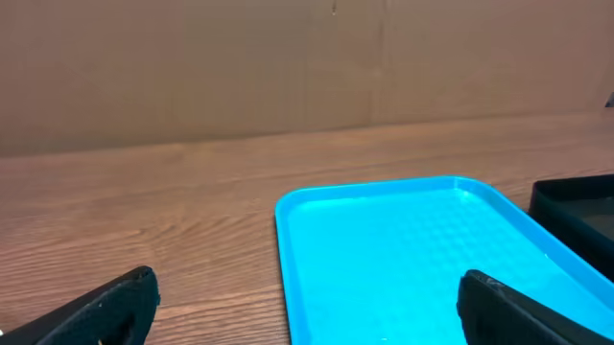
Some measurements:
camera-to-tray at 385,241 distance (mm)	355
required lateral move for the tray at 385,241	right
